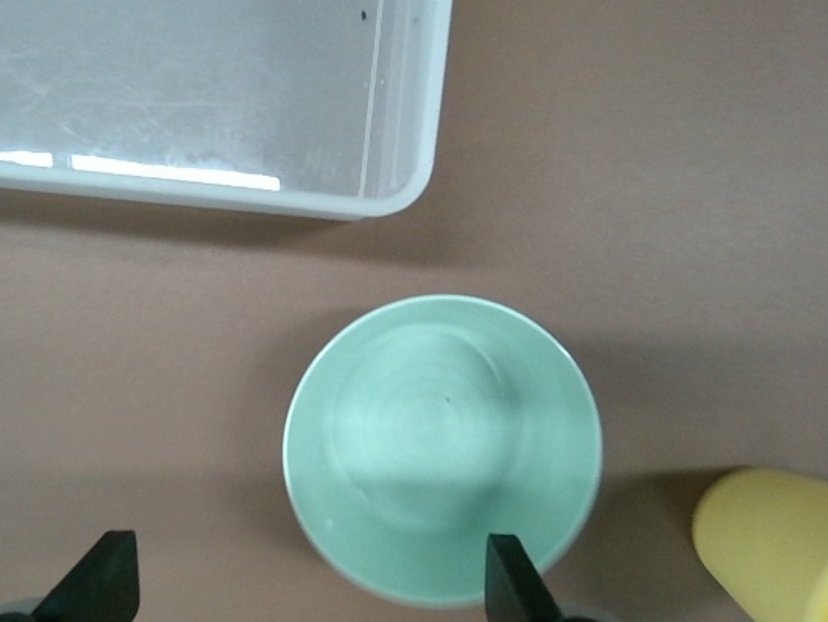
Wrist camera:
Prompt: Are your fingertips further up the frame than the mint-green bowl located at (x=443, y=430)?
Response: no

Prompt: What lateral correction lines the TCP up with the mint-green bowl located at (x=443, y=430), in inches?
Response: right by 2.1

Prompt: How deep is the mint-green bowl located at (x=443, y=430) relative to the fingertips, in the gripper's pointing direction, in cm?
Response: 10.7

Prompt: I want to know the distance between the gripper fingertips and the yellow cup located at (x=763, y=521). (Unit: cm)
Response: 18.8

